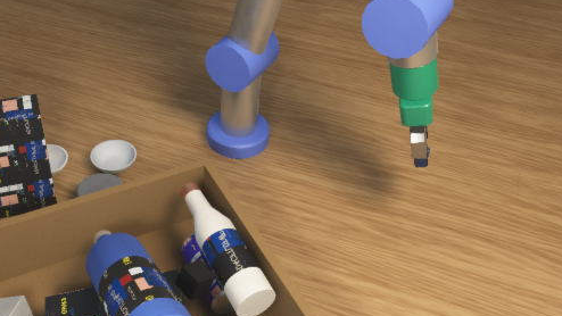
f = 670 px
[INFO] lens-to-spot at pixel 535,183 distance: 1.30 meters
[INFO] the cube seen at 195,280 distance to camera: 0.92 meters
[INFO] viewer distance to the spot at pixel 165,161: 1.26 meters
[INFO] the spot at pixel 314,147 distance from viewpoint: 1.33 meters
